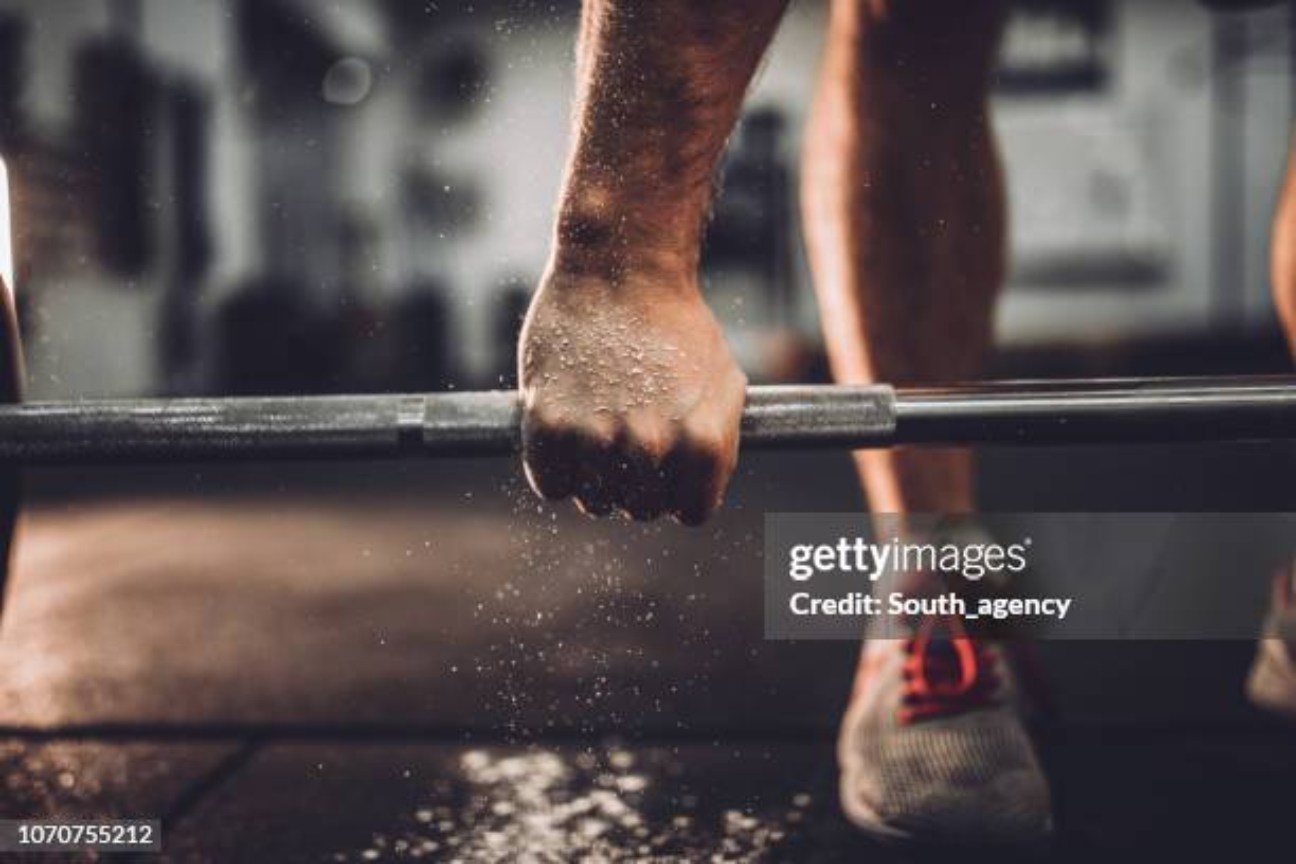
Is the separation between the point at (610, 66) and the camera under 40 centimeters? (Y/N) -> N
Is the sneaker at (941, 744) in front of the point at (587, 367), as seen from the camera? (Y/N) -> N
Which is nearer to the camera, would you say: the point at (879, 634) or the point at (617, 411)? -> The point at (617, 411) is nearer.
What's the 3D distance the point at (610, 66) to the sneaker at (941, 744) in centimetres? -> 40.2 centimeters or so.
